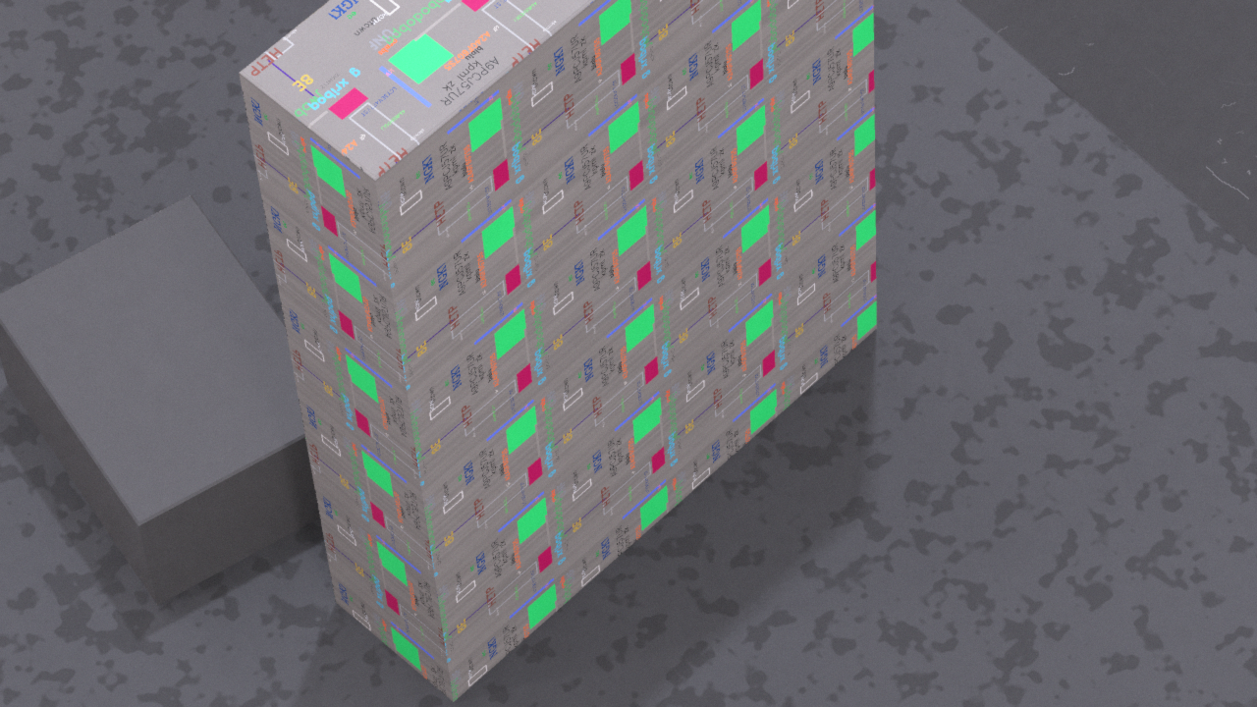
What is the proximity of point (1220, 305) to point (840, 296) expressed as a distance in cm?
13.6

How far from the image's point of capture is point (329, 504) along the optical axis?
1.579 meters

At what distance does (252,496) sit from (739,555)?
16.2 cm

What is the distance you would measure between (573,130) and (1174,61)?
1156 millimetres

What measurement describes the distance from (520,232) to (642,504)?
0.645ft

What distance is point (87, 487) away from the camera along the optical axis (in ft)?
5.410

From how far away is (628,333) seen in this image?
61.01 inches

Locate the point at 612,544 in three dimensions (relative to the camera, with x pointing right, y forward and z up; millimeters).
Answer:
(-5, 1632, -63)

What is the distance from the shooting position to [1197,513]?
164.1cm

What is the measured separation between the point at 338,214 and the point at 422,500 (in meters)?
0.132

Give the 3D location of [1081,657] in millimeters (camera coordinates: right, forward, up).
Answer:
(147, 1612, -99)

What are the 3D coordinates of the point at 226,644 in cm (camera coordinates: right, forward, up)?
(-13.2, 163.0, -9.6)

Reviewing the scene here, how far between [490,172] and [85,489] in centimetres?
28.8

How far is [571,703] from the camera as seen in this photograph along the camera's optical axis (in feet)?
5.287

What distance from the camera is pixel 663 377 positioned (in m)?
1.587

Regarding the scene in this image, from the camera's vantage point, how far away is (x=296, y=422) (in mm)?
1618

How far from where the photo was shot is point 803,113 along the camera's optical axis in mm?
1551

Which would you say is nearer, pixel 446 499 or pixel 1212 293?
pixel 446 499

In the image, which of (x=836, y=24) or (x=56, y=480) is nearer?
(x=836, y=24)

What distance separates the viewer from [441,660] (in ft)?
5.234

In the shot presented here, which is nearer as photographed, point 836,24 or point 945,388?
point 836,24
